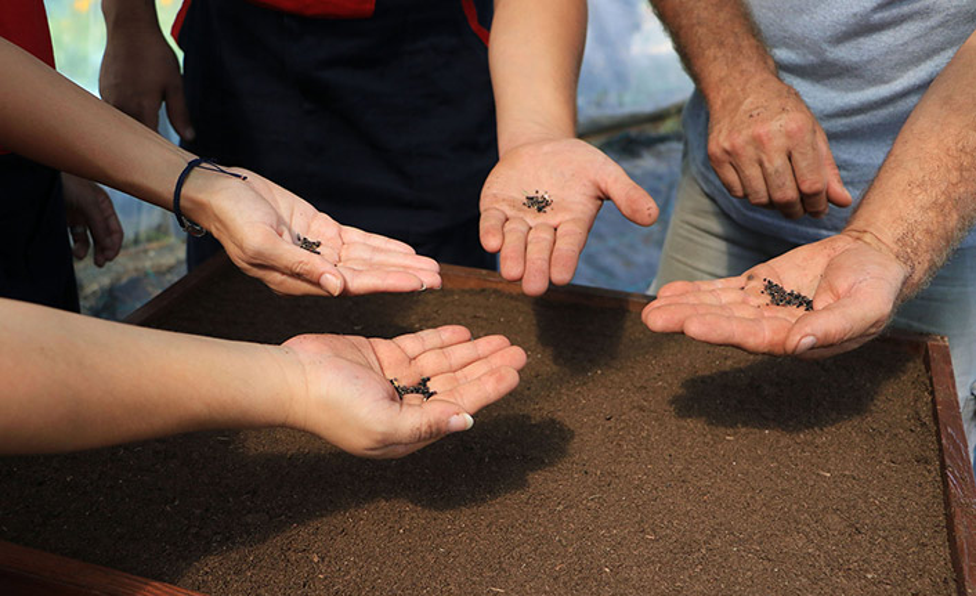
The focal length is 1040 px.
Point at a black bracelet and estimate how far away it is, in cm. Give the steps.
Pixel: (179, 188)
Opposite edges: (181, 227), (208, 159)
Size in the image = √((208 - 181)² + (227 - 159)²) = 73 px
True size ≈ 5.3 cm
Depth = focal length × true size / size in the image = 1040 × 5.3 / 73 = 75.5 cm
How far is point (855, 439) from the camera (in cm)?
75.5
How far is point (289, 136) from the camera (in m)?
0.940
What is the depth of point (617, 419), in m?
0.768
